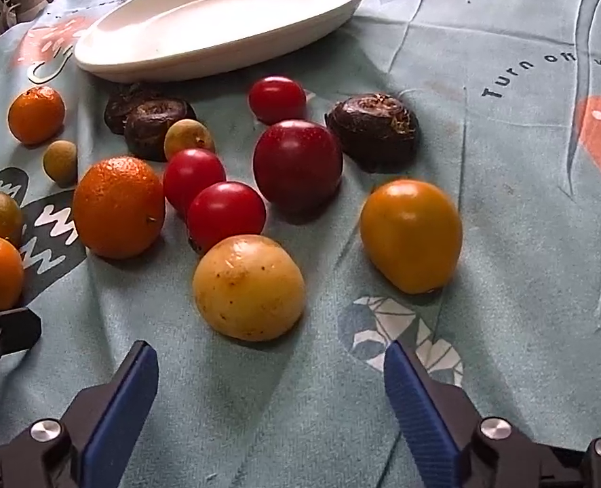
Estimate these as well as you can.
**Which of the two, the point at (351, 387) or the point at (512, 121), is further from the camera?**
point at (512, 121)

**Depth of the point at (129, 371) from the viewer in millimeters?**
97

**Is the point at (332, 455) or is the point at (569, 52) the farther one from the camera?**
point at (569, 52)

